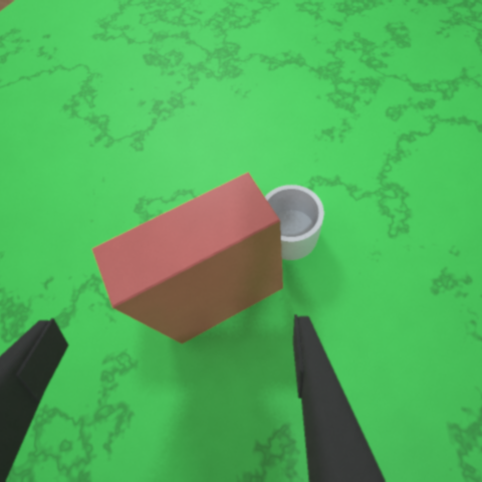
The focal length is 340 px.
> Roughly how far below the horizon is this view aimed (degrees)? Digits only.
64
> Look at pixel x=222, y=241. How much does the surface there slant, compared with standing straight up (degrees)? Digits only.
89
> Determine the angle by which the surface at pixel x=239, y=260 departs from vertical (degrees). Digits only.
0
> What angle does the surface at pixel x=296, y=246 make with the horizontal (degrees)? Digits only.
89
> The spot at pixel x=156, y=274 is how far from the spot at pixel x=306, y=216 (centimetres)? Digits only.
15.7
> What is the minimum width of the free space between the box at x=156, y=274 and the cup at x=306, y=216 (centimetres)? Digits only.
0.5
